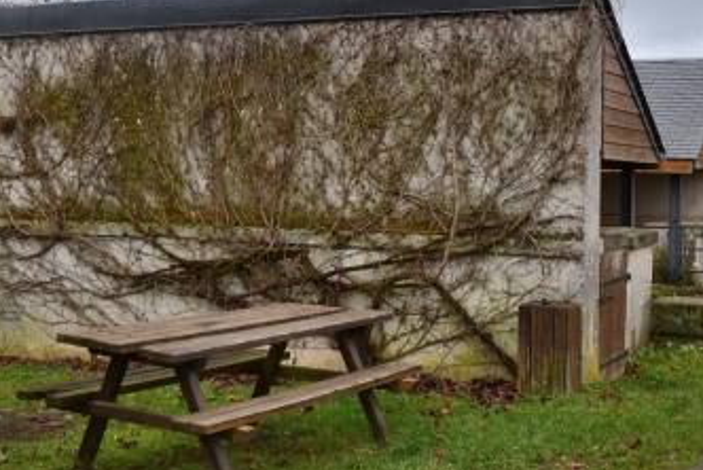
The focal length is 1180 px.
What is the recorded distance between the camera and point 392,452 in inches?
288

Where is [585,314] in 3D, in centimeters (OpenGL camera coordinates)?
(187, -63, -951)

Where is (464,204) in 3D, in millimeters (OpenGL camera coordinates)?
(953, 262, -9927)

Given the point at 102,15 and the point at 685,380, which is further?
the point at 102,15

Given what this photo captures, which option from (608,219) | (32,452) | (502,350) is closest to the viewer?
(32,452)

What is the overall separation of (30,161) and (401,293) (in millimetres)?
4271

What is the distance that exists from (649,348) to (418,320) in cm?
304

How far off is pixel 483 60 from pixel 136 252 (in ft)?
12.5

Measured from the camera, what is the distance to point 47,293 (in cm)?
1162

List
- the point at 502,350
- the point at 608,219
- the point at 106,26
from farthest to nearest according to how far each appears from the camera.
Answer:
the point at 608,219, the point at 106,26, the point at 502,350

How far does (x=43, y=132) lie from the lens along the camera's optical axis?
468 inches

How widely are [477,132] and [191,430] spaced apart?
4.67 metres

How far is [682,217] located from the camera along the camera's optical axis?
18409 mm

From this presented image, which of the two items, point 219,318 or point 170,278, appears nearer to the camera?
point 219,318

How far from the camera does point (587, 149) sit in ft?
31.3

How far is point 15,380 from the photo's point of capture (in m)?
10.3

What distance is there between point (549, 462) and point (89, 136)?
638 cm

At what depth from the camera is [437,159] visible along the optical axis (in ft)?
32.9

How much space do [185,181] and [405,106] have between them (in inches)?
92.3

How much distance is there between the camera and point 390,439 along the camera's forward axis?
770 centimetres

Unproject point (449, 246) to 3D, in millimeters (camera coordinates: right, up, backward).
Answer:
(819, -93, -9845)

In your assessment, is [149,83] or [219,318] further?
[149,83]

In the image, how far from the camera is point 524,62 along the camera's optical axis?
31.9 ft
